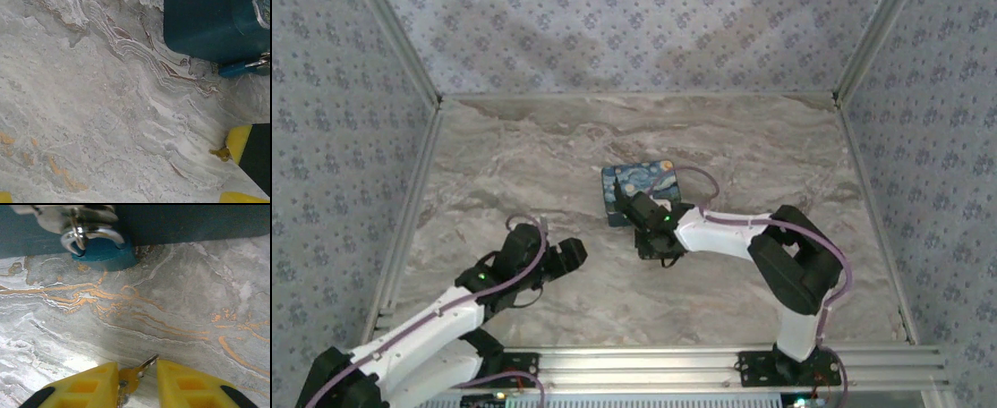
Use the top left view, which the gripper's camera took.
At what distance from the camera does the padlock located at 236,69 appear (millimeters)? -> Its depth is about 245 millimeters.
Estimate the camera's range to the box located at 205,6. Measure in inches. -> It's 7.2 inches away.
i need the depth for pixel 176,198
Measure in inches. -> Pixel 176,198 sits about 8.3 inches away.
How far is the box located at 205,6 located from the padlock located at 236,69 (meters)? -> Roughly 0.085 meters in a straight line.
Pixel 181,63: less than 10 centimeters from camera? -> No.
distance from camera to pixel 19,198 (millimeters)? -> Pixel 19,198 sits about 135 millimeters away.
